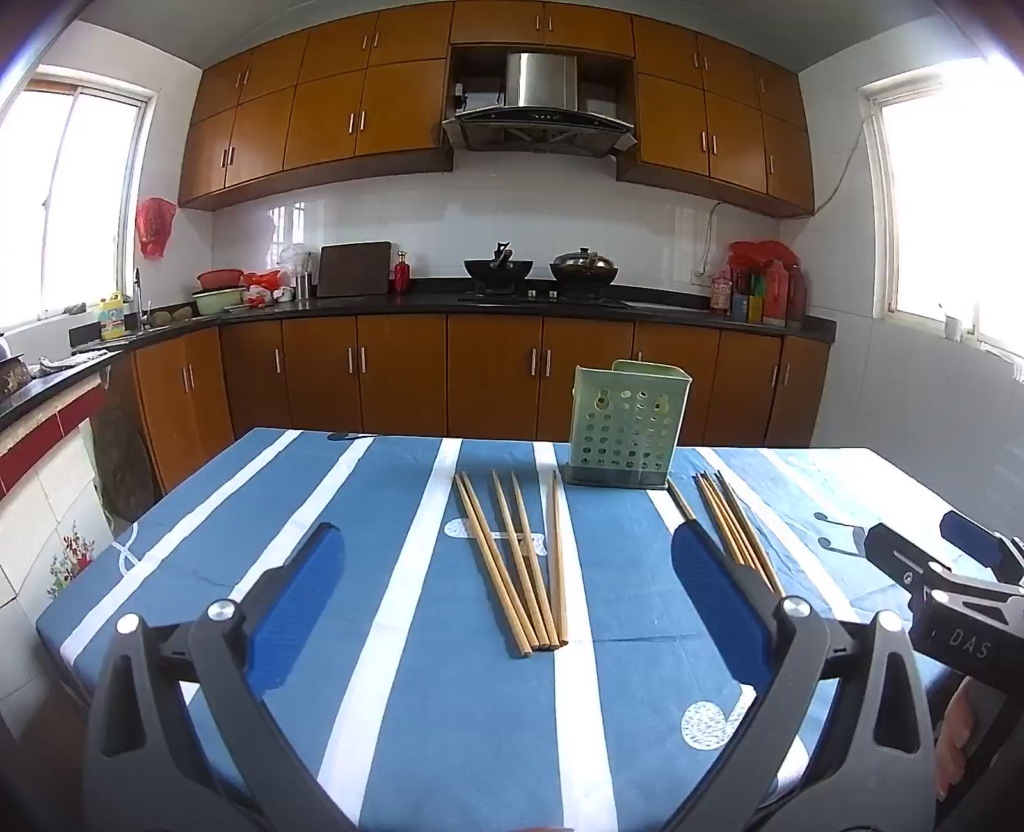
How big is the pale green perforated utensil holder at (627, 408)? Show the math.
Physical size ≈ 15.3 cm
Edge pixels: (619, 486), (635, 361)
Size in the image = sqrt((635 - 619)^2 + (486 - 361)^2) = 126 px
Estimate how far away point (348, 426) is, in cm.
161.2
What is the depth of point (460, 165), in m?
1.739
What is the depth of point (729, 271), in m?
1.844
